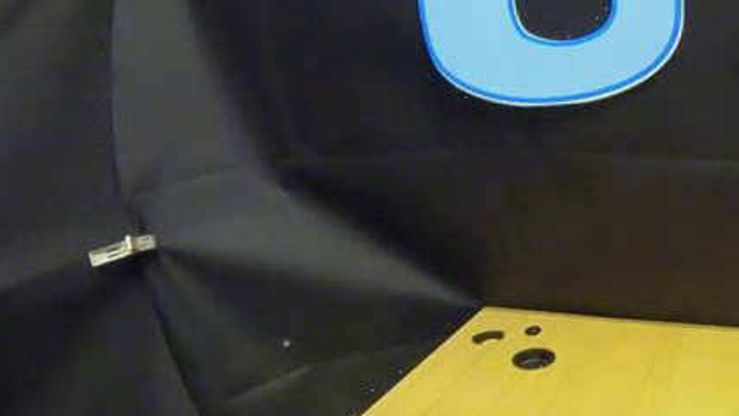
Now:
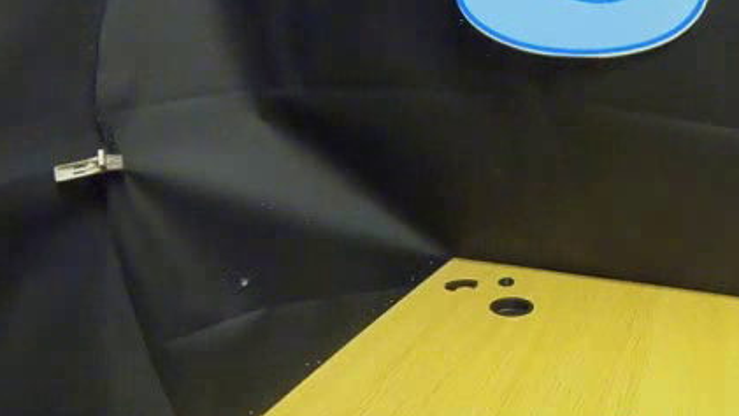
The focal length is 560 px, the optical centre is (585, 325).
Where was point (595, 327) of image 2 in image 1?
[614, 375]
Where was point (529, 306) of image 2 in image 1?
[551, 356]
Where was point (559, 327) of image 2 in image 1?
[577, 377]
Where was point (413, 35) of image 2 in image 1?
[402, 96]
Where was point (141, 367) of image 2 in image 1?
out of view
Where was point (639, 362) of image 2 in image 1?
[654, 413]
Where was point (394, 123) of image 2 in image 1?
[402, 183]
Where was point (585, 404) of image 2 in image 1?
out of view
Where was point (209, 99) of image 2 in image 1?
[226, 174]
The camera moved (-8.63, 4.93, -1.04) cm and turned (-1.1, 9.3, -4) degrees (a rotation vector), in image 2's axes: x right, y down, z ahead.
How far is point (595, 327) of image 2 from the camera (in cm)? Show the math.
Match in image 1: (614, 375)
Lens distortion: small
Without the rotation = (614, 375) rotated by (1.1, -9.3, 4) degrees = (520, 363)
Parallax in x = 520 - 595 = -75 px
Pixels from centre = 520 - 585 = -65 px
Depth = (focal length * move right - pixels from centre * move ahead) / parallax = (560 * (-8.63) - (-65) * (-1.04)) / (-75) = (-4832.8 - 67.6) / (-75) = -4900.4 / (-75) = 65.3 cm
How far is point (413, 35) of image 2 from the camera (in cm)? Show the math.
Match in image 1: (402, 96)
Lens distortion: too large to triangulate
Depth by eye ≈ 56.9 cm
